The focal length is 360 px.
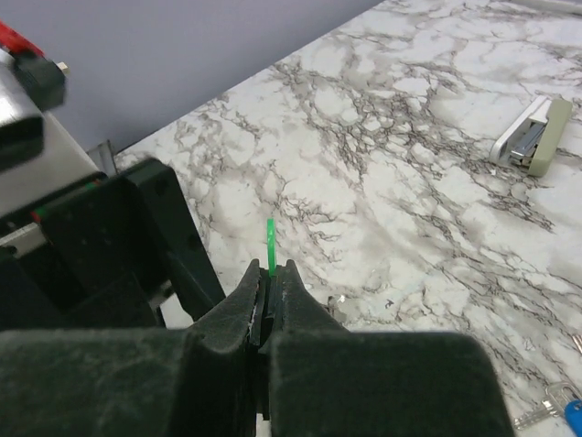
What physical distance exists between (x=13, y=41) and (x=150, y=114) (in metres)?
0.613

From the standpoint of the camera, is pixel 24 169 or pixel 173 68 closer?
pixel 24 169

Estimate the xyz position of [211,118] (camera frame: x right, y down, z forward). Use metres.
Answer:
(-0.140, -0.176, 0.635)

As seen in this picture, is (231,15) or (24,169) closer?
(24,169)

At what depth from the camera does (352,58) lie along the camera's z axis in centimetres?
62.5

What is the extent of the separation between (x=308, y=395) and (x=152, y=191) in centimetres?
15.8

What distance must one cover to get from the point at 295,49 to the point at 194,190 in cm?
40.9

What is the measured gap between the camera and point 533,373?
0.274m

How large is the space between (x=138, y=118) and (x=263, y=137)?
0.289 meters

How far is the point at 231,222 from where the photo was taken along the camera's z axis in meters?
0.466

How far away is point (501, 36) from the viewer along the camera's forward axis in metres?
0.545

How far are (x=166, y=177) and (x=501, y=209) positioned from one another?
339 millimetres

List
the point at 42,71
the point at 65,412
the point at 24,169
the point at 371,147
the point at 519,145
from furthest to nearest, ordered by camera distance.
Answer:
the point at 371,147 → the point at 519,145 → the point at 24,169 → the point at 42,71 → the point at 65,412

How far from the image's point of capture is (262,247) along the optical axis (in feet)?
1.399

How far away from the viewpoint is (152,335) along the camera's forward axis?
1.31 inches

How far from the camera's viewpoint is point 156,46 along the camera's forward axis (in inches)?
24.72

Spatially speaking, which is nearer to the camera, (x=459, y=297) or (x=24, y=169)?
(x=24, y=169)

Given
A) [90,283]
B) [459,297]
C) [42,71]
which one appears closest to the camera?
[42,71]

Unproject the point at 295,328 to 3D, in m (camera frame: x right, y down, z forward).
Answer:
(0.001, 0.024, 0.078)

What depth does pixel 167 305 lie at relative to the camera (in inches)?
16.30

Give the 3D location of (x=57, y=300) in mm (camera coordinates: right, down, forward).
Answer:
(-109, 38, 165)

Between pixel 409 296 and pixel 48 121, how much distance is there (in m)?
0.308

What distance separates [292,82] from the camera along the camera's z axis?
24.80 inches
